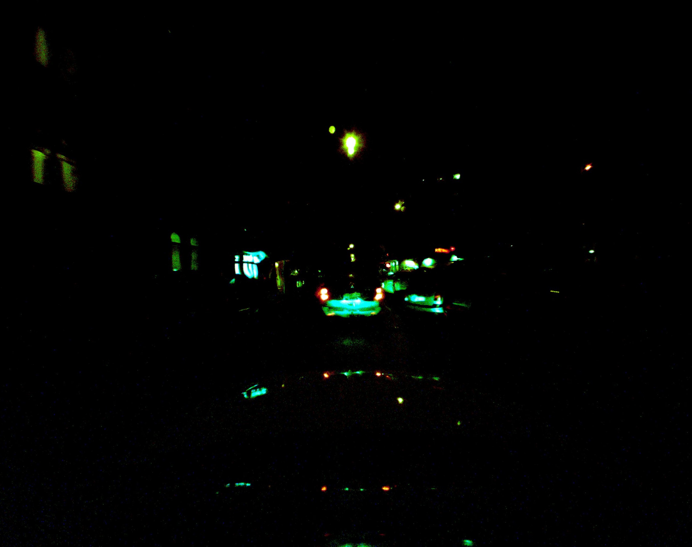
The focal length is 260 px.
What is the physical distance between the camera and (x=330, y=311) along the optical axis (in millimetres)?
7508

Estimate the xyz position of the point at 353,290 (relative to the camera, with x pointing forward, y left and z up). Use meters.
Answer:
(7.59, -0.08, -0.54)

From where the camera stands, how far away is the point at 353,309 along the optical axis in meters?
7.51

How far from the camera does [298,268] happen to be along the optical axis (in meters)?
52.5

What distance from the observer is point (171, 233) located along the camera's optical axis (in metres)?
11.6

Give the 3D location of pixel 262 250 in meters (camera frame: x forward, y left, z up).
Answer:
(23.12, 7.92, 1.87)

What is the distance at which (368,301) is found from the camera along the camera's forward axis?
298 inches

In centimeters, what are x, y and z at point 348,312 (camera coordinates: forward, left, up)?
(749, 7, -117)

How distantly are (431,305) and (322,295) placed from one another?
3238 mm

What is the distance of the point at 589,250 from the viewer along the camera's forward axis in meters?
13.6

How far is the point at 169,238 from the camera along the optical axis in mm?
11455

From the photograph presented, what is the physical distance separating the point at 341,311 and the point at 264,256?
606 inches

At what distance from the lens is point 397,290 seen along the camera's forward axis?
13.9m

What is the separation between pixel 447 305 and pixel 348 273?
2.97 m

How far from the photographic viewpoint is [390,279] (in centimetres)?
1658
